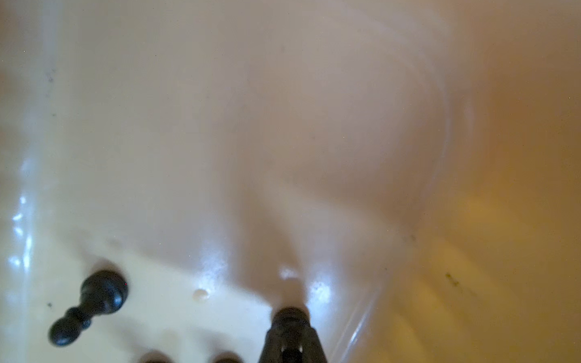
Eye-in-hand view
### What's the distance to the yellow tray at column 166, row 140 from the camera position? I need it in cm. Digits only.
9.2

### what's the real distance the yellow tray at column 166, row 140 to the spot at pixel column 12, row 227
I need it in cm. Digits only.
6.4

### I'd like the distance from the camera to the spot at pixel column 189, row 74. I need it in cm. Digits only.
8.7

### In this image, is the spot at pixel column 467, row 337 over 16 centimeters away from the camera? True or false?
False.

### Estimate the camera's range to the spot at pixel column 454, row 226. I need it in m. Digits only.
0.086

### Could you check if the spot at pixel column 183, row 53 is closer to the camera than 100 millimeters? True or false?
True.

